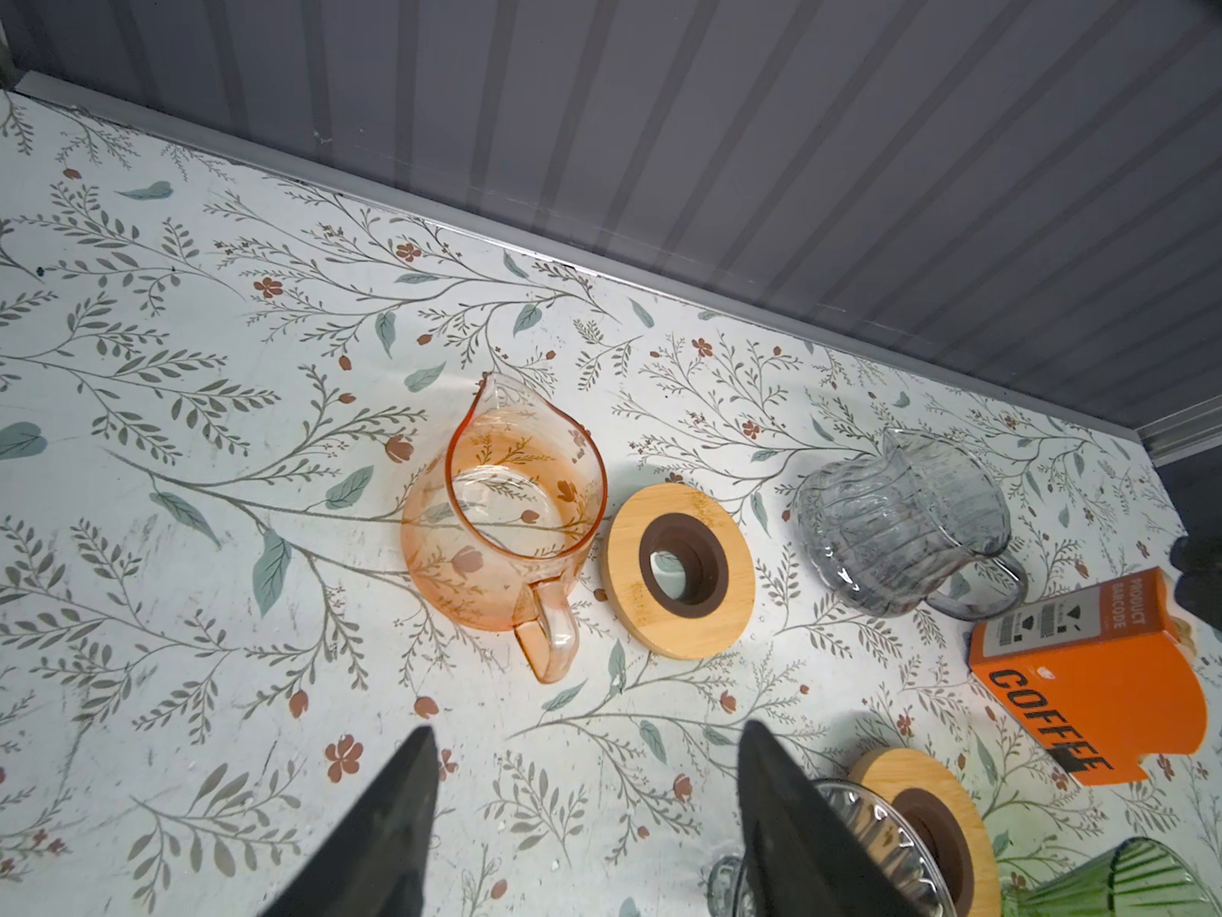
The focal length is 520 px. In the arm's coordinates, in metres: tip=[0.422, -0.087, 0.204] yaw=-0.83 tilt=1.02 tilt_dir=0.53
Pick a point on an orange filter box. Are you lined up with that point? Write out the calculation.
Orange filter box: at (1082, 663)
Where the gripper would land, going straight down: (455, 770)
Error right in the picture ≈ 0.379 m
Error up in the picture ≈ 0.052 m
Picture right, in the arm's axes = (cos(yaw), sin(yaw)) = (cos(-0.83), sin(-0.83)) = (0.675, -0.738)
Picture up, in the arm's axes = (-sin(yaw), cos(yaw)) = (0.738, 0.675)
Move = error right × picture right + error up × picture up = 0.379 × (0.675, -0.738) + 0.052 × (0.738, 0.675) = (0.294, -0.245) m
Goal = tip + move = (0.422, -0.087) + (0.294, -0.245) = (0.716, -0.332) m
Length of the move = √(0.294² + (-0.245)²) = 0.383 m
Lined up (within 0.02 m)? 0.383 ≥ 0.02, so no
